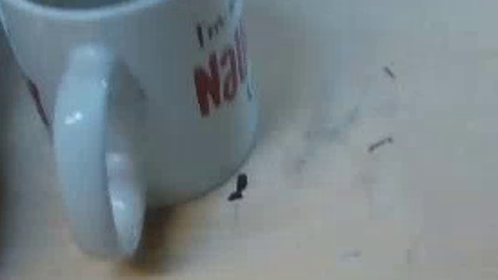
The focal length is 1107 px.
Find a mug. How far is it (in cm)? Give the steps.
Location: (153, 88)
Endpoints: (27, 82), (242, 9)
Span in the image = √((242 - 27)² + (82 - 9)²) = 227 px
True span ≈ 7.6 cm
Depth = focal length × true span / span in the image = 1107 × 7.6 / 227 = 37.1 cm
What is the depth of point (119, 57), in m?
0.347
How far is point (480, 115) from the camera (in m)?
0.419
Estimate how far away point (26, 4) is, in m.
0.344
